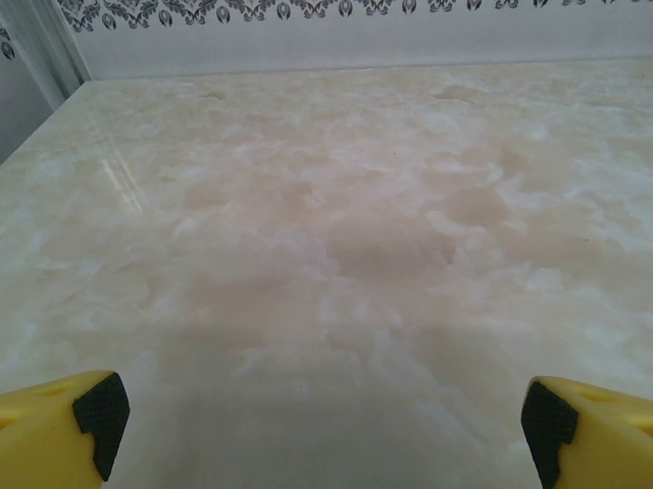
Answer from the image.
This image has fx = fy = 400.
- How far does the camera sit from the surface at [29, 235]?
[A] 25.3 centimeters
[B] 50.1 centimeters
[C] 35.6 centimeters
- A
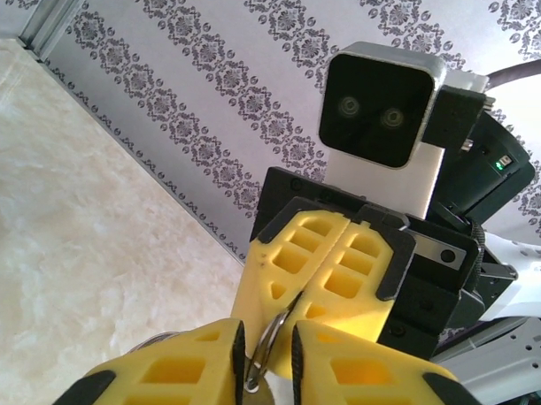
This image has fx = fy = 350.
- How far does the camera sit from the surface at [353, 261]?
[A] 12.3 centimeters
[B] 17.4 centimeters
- A
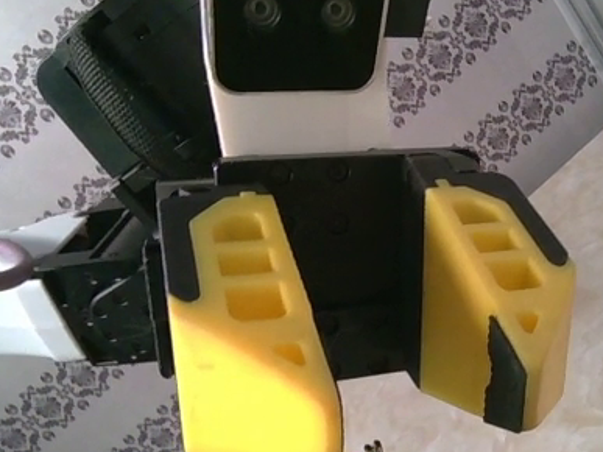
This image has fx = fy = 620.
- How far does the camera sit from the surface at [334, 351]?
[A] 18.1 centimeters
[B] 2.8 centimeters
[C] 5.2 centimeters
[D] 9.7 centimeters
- A
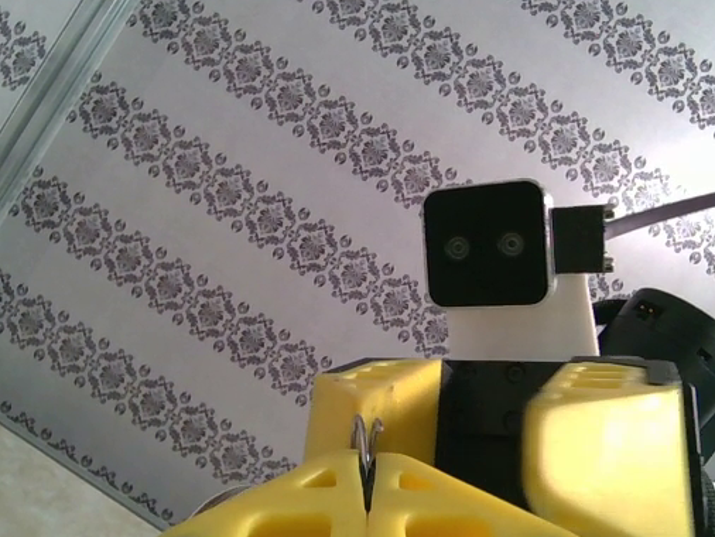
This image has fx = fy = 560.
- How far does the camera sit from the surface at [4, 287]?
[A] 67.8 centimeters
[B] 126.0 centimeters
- A
